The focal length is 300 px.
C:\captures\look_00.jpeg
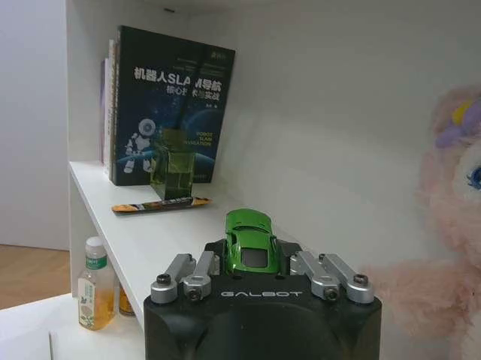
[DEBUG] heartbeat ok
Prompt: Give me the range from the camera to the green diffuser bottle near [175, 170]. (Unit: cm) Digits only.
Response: 46.3

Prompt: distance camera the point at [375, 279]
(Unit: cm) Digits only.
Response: 23.8

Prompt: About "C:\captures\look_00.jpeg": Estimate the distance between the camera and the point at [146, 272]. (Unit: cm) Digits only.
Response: 30.9

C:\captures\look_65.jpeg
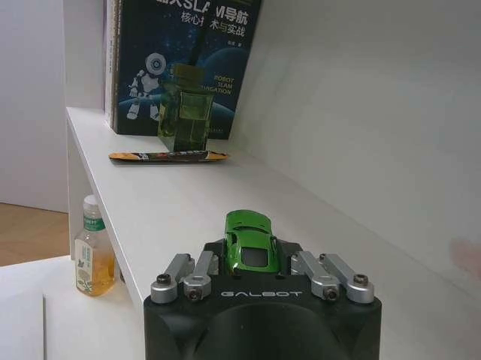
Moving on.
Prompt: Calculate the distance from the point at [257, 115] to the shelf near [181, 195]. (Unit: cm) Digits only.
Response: 20.7

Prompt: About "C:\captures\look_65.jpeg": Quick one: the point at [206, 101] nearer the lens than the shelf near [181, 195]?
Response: No

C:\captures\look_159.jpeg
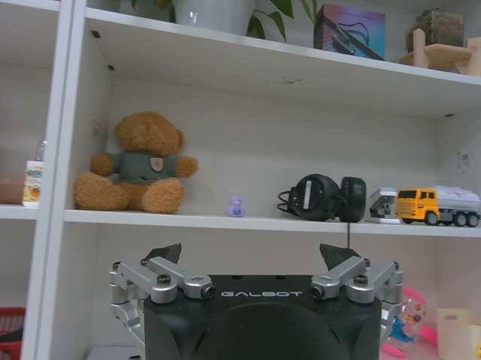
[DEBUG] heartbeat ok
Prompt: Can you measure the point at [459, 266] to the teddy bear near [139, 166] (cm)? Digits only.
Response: 88.5

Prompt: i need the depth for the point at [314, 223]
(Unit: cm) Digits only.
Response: 55.0

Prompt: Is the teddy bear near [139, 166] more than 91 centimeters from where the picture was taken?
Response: No

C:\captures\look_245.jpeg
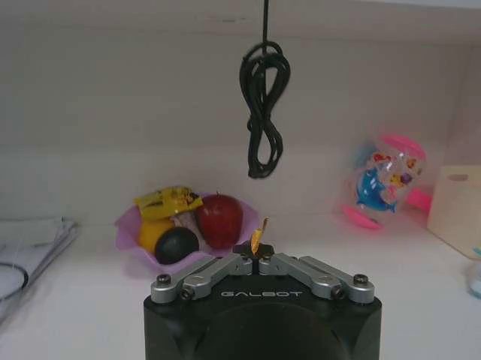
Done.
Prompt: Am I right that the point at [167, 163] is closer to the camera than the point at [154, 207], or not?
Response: No

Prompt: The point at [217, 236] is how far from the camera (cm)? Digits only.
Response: 44.8

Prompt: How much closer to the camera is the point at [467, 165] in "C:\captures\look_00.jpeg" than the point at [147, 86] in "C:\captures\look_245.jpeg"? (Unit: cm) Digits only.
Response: 30.4

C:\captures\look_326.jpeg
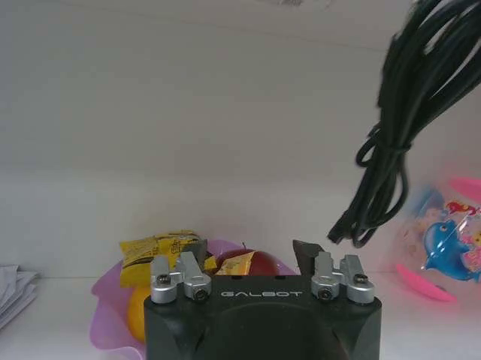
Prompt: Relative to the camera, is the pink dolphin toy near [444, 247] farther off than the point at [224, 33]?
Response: Yes

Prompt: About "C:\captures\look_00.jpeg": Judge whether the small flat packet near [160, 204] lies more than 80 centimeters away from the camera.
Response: No

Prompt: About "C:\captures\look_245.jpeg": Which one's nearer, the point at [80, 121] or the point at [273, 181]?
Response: point at [80, 121]

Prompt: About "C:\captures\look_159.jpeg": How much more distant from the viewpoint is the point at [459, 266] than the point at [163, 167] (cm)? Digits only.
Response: 15.7

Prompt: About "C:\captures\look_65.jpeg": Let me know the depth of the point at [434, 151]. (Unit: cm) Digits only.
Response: 24.7

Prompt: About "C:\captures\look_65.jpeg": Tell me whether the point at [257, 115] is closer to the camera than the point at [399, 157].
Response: No

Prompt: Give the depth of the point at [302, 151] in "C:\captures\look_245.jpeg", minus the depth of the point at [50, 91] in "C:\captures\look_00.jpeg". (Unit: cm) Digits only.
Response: -81.4

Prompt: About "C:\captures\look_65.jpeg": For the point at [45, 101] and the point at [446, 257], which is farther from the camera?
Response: point at [45, 101]

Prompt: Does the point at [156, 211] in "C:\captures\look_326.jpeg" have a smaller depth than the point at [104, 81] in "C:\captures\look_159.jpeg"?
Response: Yes

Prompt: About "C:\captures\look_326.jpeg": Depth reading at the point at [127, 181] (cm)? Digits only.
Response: 42.3

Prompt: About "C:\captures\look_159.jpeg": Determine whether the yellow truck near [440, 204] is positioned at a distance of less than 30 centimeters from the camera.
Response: No

